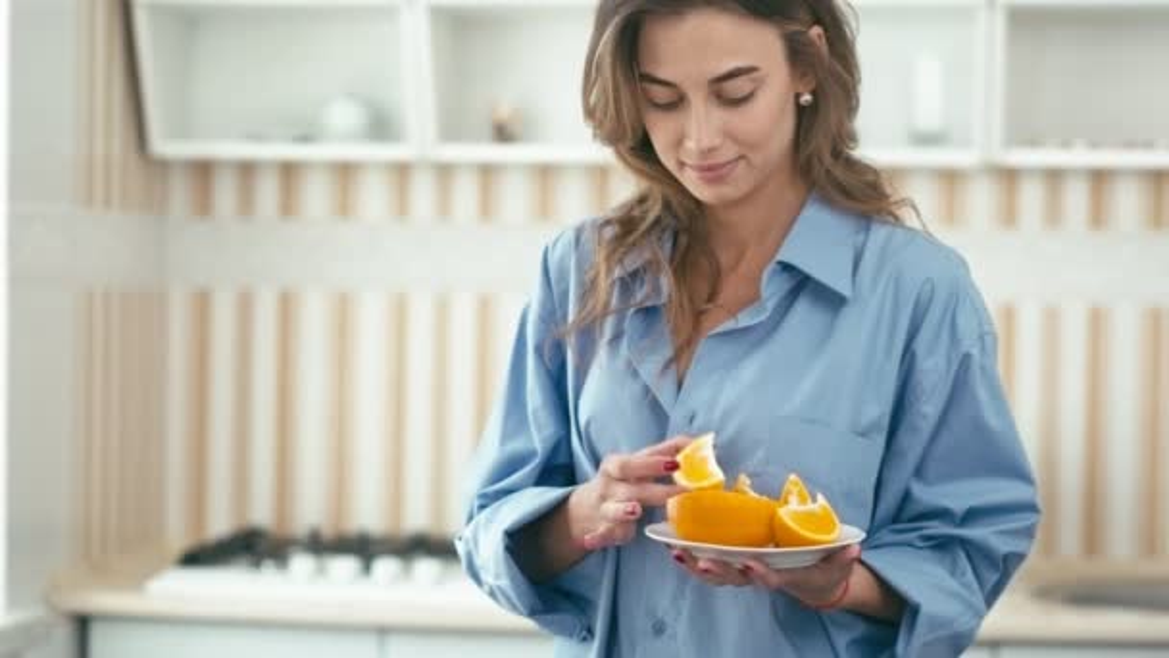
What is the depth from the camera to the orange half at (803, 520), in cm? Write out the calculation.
Edges: (773, 523), (841, 523)
Real span across the line of sight: about 5.6 cm
Span in pixels = 841 - 773 = 68 px
Focal length: about 1850 px
Depth = focal length * real span / span in pixels = 1850 * 5.6 / 68 = 152.4 cm
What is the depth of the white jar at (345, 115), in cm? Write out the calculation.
Edges: (319, 119), (373, 119)
Real span across the line of sight: about 9.9 cm
Span in pixels = 373 - 319 = 54 px
Depth = focal length * real span / span in pixels = 1850 * 9.9 / 54 = 339.2 cm
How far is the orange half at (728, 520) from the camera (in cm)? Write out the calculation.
Edges: (667, 510), (773, 521)
Real span across the line of sight: about 8.9 cm
Span in pixels = sqrt((773 - 667)^2 + (521 - 510)^2) = 107 px
Depth = focal length * real span / span in pixels = 1850 * 8.9 / 107 = 153.9 cm
